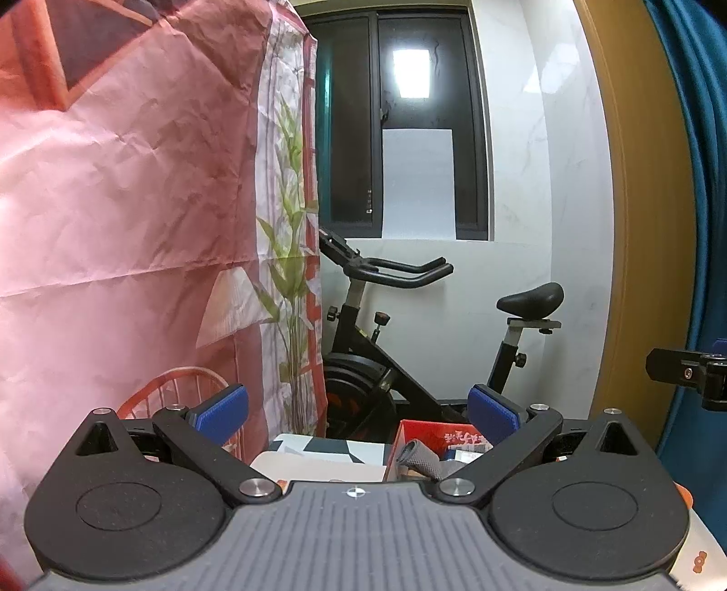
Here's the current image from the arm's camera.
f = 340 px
Do you think the pink sheet at <127, 182> or the point at <66, 341> is closer to the camera?
The point at <66, 341>

Estimate depth: the point at <130, 200>. Answer in centimetres. No need to be exact. Say it as you would aloud.
Thirty-three centimetres

When you look at this photo, can you tell me which of the two, the grey cloth at <420, 459> or the point at <296, 312>, is positioned farther away from the camera that took it?
The point at <296, 312>

How far from the camera would you say the point at <280, 572> is, in centimetres? No need to be exact. Say it as you would aloud.
Four centimetres

What distance is the point at <199, 188> from the camera at, in centimetres? No need to be exact. Say it as you would aloud.
Forty-seven centimetres

